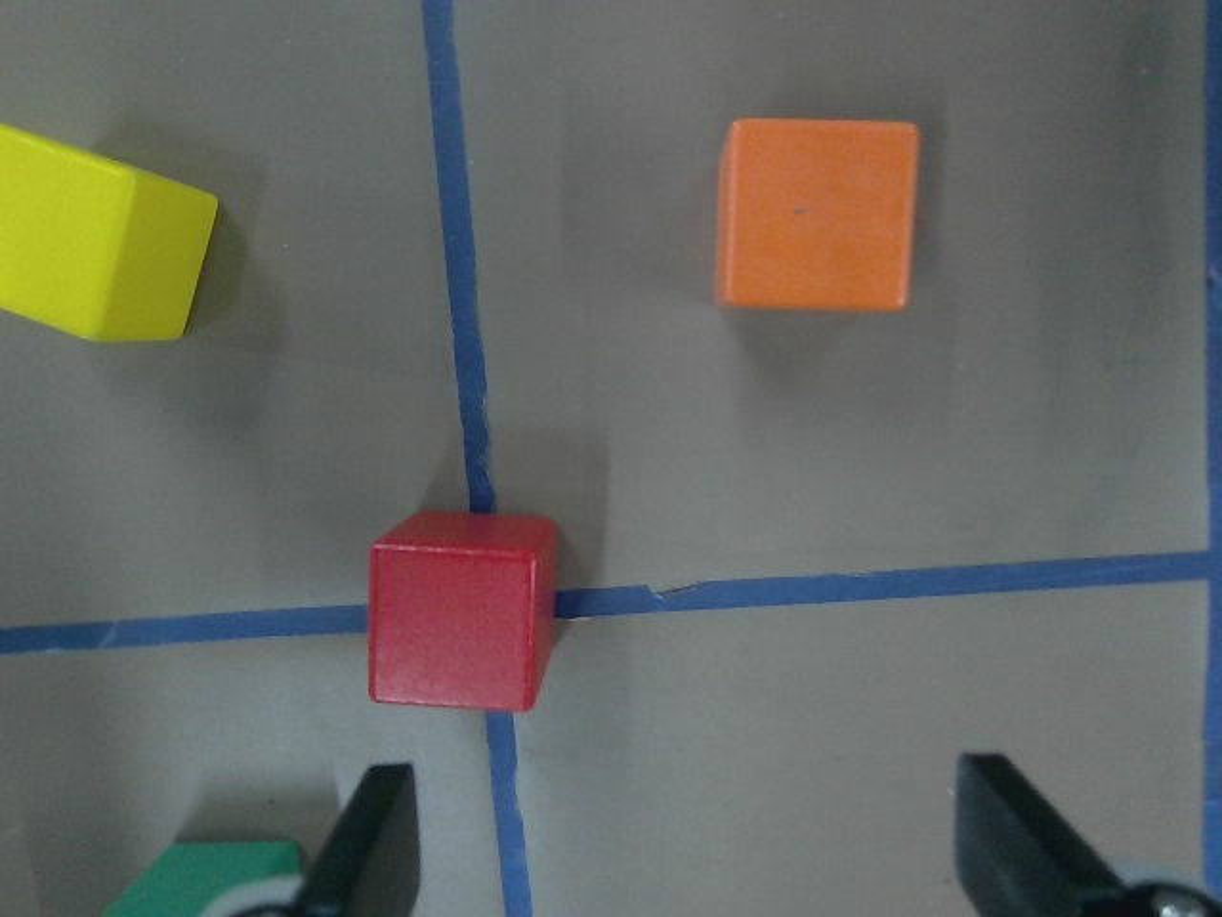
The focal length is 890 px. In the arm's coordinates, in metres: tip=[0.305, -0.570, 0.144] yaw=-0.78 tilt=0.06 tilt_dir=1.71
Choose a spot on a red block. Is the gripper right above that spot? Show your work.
Red block: at (461, 581)
Going straight down, the gripper lands at: (672, 595)
Offset right in the image ≈ -0.061 m
Offset up in the image ≈ 0.016 m
Image right, in the arm's axes = (cos(yaw), sin(yaw)) = (cos(-0.78), sin(-0.78)) = (0.711, -0.703)
Image up, in the arm's axes = (-sin(yaw), cos(yaw)) = (0.703, 0.711)
Move = offset right · image right + offset up · image up = -0.061 · (0.711, -0.703) + 0.016 · (0.703, 0.711) = (-0.032, 0.054) m
New position = tip + move = (0.305, -0.570) + (-0.032, 0.054) = (0.273, -0.516) m
Length of the move = √((-0.032)² + 0.054²) = 0.063 m
Lined up (within 0.02 m)? 0.063 ≥ 0.02, so no
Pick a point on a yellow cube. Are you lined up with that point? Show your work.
Yellow cube: at (104, 239)
Going straight down, the gripper lands at: (672, 595)
Offset right in the image ≈ -0.156 m
Offset up in the image ≈ 0.115 m
Image right, in the arm's axes = (cos(yaw), sin(yaw)) = (cos(-0.78), sin(-0.78)) = (0.711, -0.703)
Image up, in the arm's axes = (-sin(yaw), cos(yaw)) = (0.703, 0.711)
Move = offset right · image right + offset up · image up = -0.156 · (0.711, -0.703) + 0.115 · (0.703, 0.711) = (-0.030, 0.191) m
New position = tip + move = (0.305, -0.570) + (-0.030, 0.191) = (0.275, -0.379) m
Length of the move = √((-0.030)² + 0.191²) = 0.193 m
Lined up (within 0.02 m)? 0.193 ≥ 0.02, so no
